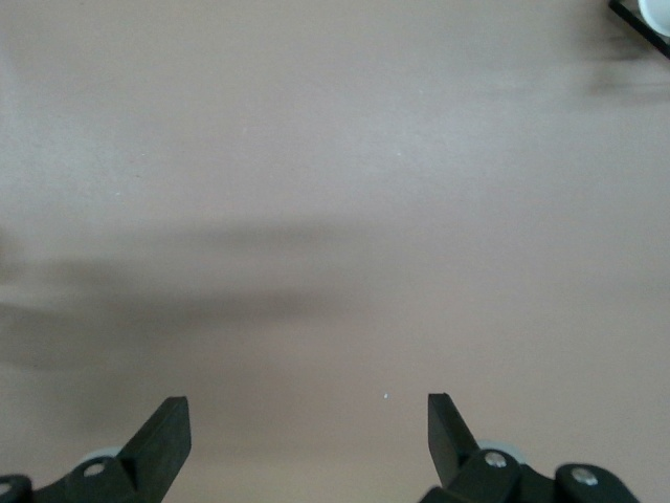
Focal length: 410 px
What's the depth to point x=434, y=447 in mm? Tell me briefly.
It's about 140 mm away.
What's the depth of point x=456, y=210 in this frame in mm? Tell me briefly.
Maybe 515 mm.
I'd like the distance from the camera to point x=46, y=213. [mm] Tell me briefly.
The camera is 539 mm from point x=46, y=213.
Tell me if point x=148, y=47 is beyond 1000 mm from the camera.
No
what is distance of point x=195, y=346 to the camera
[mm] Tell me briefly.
564 mm, roughly.
